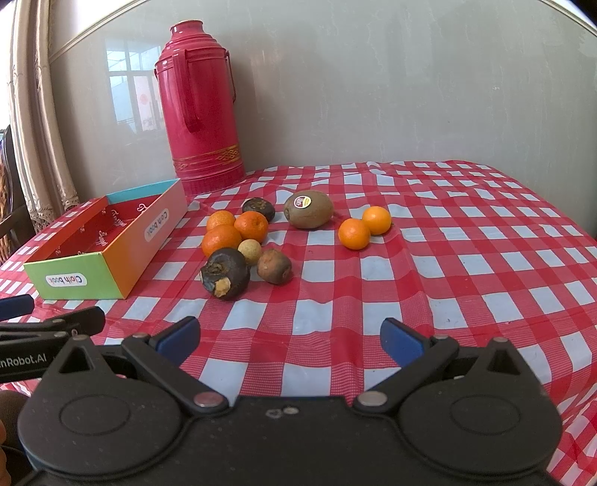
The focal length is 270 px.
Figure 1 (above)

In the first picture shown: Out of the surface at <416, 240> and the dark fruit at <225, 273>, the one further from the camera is the surface at <416, 240>.
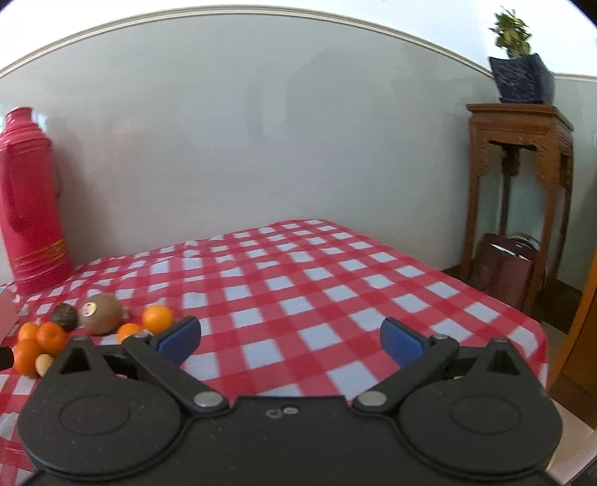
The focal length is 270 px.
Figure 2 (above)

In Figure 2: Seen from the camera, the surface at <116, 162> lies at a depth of 478 millimeters.
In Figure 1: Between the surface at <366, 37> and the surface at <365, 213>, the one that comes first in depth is the surface at <365, 213>.
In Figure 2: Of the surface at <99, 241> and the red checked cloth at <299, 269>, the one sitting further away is the surface at <99, 241>.
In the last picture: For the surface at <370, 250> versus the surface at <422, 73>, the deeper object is the surface at <422, 73>.
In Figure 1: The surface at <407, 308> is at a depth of 196 millimeters.
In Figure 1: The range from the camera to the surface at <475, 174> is 461 millimeters.
